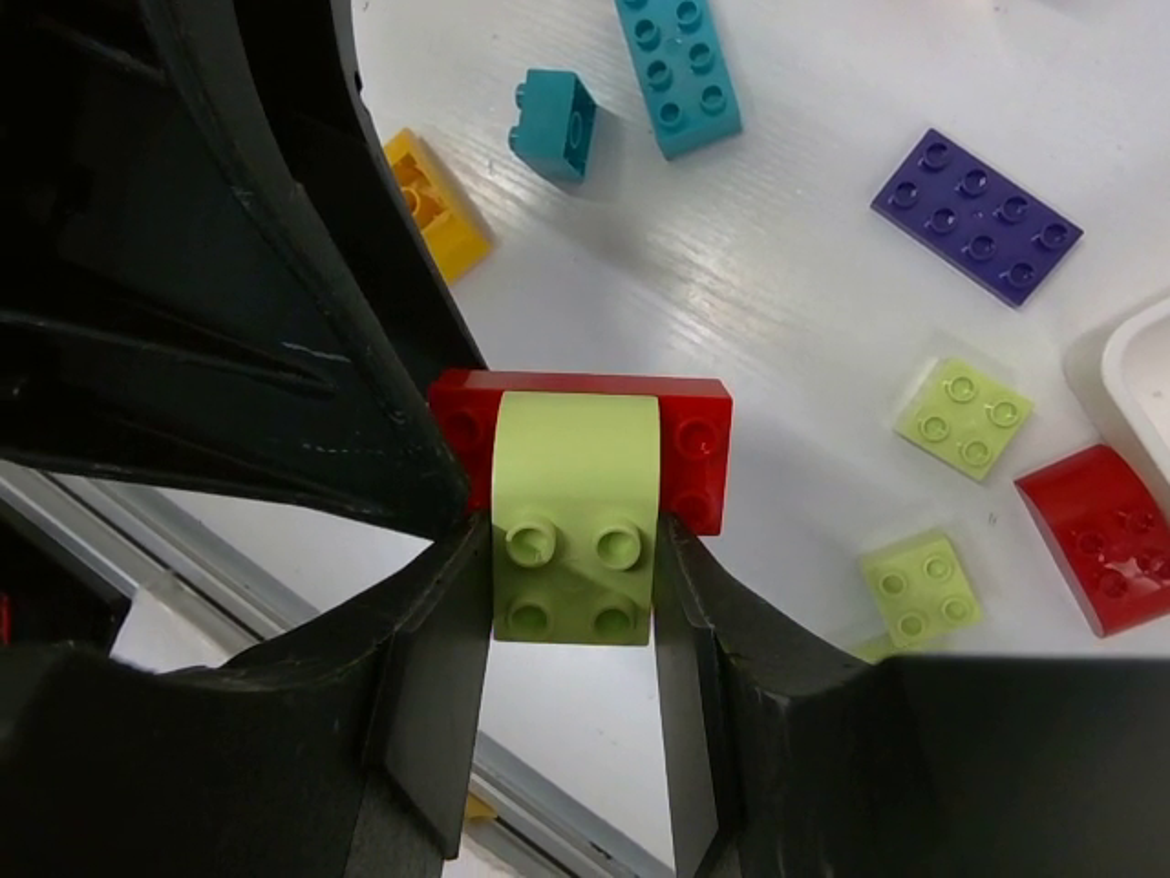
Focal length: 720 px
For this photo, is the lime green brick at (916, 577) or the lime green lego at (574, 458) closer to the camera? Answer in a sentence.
The lime green lego is in front.
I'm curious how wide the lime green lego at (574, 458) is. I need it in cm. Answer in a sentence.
I'd say 3.0 cm.
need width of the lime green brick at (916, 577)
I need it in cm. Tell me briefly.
Around 3.2 cm, I'd say.
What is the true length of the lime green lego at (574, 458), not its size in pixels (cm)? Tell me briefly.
Looks like 4.9 cm.
